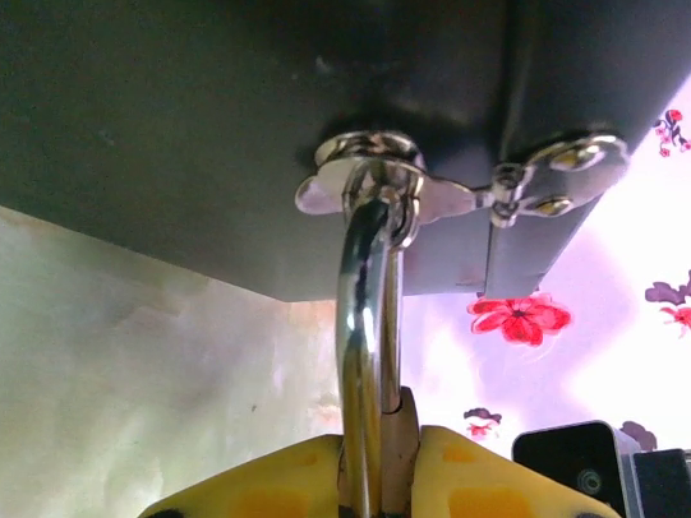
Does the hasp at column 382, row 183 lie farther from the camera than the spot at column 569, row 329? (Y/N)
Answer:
N
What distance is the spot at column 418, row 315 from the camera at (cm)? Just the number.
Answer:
62.1
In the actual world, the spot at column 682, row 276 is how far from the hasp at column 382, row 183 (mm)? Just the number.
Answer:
640
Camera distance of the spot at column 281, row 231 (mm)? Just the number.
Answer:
95
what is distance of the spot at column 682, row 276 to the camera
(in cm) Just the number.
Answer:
56.7
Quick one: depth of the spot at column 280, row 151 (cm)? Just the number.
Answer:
6.5
